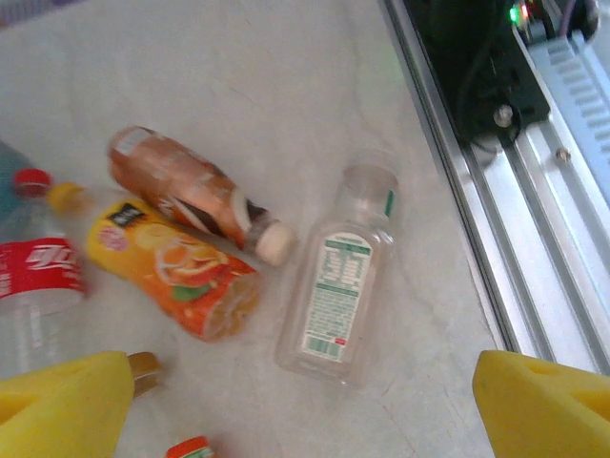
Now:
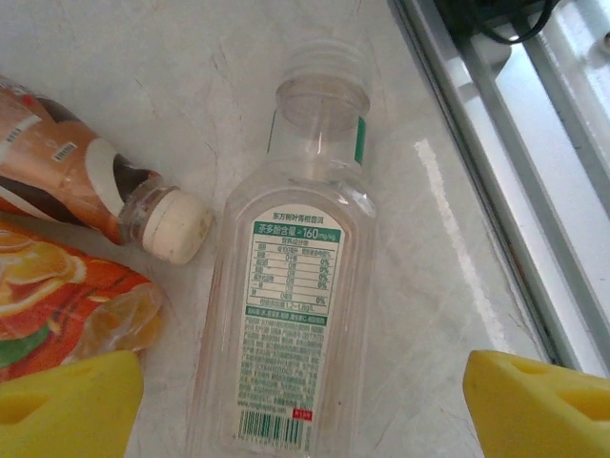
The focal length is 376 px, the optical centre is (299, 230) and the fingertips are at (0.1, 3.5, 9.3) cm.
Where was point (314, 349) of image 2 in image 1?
[350, 308]
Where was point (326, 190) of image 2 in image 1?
[366, 228]
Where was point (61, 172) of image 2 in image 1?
[219, 205]
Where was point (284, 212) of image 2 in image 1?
[341, 236]
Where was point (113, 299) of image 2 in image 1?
[243, 275]
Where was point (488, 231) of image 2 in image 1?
[470, 267]
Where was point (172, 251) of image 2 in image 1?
[273, 257]
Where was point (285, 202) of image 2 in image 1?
[342, 231]
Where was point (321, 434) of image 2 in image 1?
[349, 353]
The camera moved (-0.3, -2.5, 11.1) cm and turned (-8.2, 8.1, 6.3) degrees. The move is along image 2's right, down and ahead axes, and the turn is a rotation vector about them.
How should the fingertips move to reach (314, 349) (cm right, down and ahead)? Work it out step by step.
In image 1: (350, 308)
Lens distortion: small
Without the rotation = (350, 308) rotated by (8.2, -8.1, -6.3) degrees = (301, 250)
Shift in y = 250 − 349 = -99 px
Pixels from centre = 250 − 230 = 20 px
Depth = (focal length × move down − pixels from centre × move ahead) / shift = (376 × (-2.5) − 20 × 11.1) / (-99) = (-940 − 222) / (-99) = -1162 / (-99) = 11.7 cm
Right of the camera = (x − centre x) × depth / focal length = (314 − 299) × 11.7 / 376 = 0.5 cm
Down from the camera = (y − centre y) × depth / focal length = (349 − 230) × 11.7 / 376 = 3.7 cm
Offset = (right, down, depth) − fingertips = (0.5, 3.7, 11.7) − (0.1, 3.5, 9.3) = (0.4, 0.2, 2.4) cm
Between the fingers? no
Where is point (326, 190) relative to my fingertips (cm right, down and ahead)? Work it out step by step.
In image 1: (366, 228)
Lens distortion: small
Without the rotation = (366, 228) rotated by (8.2, -8.1, -6.3) degrees = (309, 170)
Shift in y = 170 − 190 = -20 px
Pixels from centre = 170 − 230 = -60 px
Depth = (focal length × move down − pixels from centre × move ahead) / shift = (376 × (-2.5) − (-60) × 11.1) / (-20) = (-940 − (-666)) / (-20) = -274 / (-20) = 13.7 cm
Right of the camera = (x − centre x) × depth / focal length = (326 − 299) × 13.7 / 376 = 1.0 cm
Down from the camera = (y − centre y) × depth / focal length = (190 − 230) × 13.7 / 376 = -1.5 cm
Offset = (right, down, depth) − fingertips = (1.0, -1.5, 13.7) − (0.1, 3.5, 9.3) = (0.9, -5.0, 4.4) cm
Between the fingers? no
